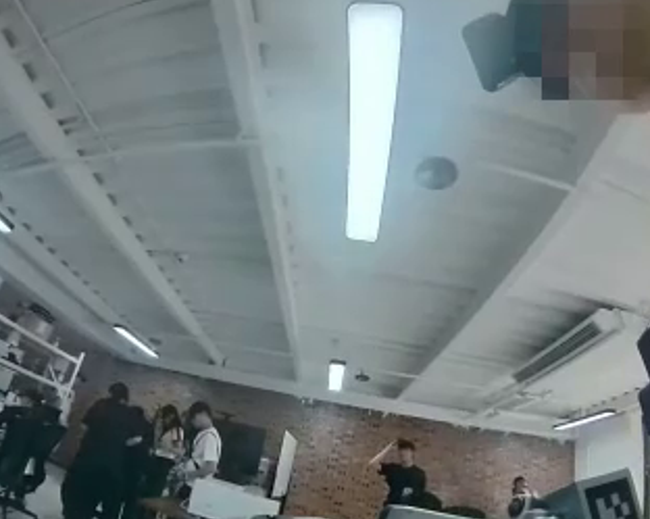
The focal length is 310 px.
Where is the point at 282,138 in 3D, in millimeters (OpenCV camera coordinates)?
(-238, -732, 1933)

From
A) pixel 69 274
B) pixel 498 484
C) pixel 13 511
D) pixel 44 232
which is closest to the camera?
pixel 13 511

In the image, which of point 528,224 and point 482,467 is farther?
point 482,467

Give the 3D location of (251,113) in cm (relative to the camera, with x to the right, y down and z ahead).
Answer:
(-35.0, -75.4, 160.3)

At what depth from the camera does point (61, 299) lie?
3.606 metres

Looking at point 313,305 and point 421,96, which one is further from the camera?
point 313,305

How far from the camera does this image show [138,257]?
2.886 meters

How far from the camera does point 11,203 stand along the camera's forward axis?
2.472m

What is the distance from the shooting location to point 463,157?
185.2 cm

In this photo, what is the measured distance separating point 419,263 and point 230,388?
4052mm

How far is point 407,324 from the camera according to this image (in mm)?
3395

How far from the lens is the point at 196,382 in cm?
504.7

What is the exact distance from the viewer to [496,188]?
1956 mm

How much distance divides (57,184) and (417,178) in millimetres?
2853

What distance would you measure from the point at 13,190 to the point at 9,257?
113.9cm

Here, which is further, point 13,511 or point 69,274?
point 69,274

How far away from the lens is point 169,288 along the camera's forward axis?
11.306ft

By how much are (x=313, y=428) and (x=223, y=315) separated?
247.7 centimetres

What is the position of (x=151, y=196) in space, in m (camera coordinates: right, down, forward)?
(-1.375, -0.571, 2.407)

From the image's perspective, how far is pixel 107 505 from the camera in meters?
1.930

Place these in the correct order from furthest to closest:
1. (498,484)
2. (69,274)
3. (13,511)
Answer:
1. (498,484)
2. (69,274)
3. (13,511)

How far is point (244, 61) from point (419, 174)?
3.086 ft

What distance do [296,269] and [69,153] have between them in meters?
2.106
